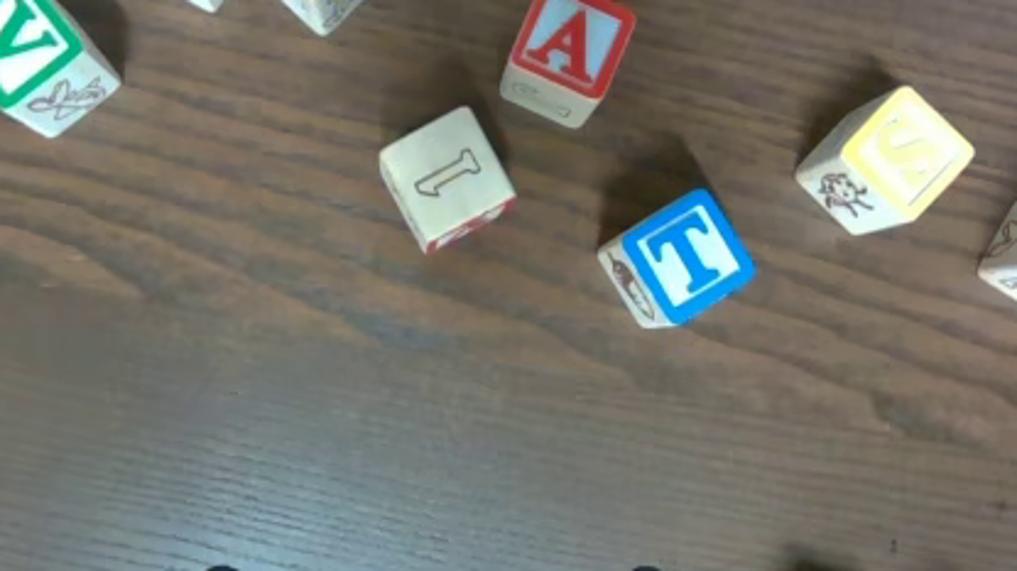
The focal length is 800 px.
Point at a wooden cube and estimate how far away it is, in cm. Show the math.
Location: (444, 172)
Opposite edges: (419, 128), (471, 228)
Apparent span = √((471 − 419)² + (228 − 128)²) = 113 px
Real span ≈ 3.2 cm
Distance = focal length × real span / apparent span = 800 × 3.2 / 113 = 22.7 cm
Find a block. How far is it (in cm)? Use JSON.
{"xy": [30, 55], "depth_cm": 22.5}
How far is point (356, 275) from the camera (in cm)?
25.6
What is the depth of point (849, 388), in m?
0.26
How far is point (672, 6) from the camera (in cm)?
25.9
